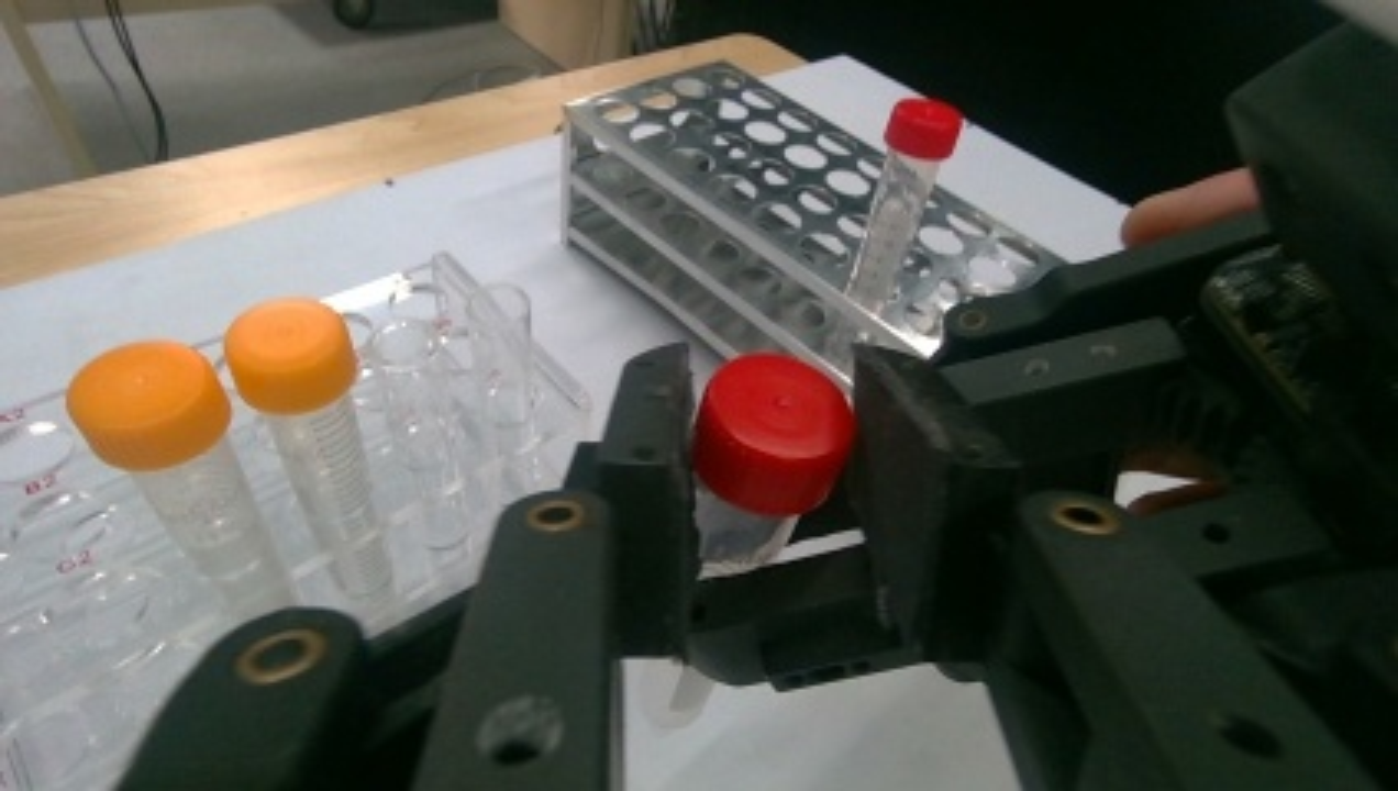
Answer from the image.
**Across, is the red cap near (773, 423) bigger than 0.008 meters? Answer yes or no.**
yes

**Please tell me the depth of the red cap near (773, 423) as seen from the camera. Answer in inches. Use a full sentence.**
Measured from the camera, the red cap near (773, 423) is 3.7 inches away.

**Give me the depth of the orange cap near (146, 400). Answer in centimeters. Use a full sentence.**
The orange cap near (146, 400) sits 11.6 centimeters from the camera.

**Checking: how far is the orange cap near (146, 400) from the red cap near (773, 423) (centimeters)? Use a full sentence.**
The estimated distance from the red cap near (773, 423) to the orange cap near (146, 400) is 10.3 centimeters.

